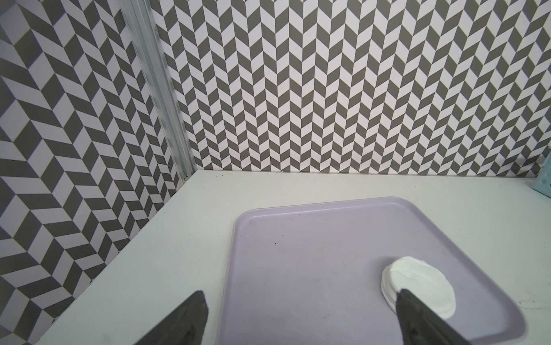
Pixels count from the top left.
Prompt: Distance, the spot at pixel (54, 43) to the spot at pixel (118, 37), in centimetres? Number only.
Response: 10.8

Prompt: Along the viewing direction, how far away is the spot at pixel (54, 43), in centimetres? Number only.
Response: 23.8

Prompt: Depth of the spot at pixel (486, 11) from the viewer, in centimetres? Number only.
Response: 34.7

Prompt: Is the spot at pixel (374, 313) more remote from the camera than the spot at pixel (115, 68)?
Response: No

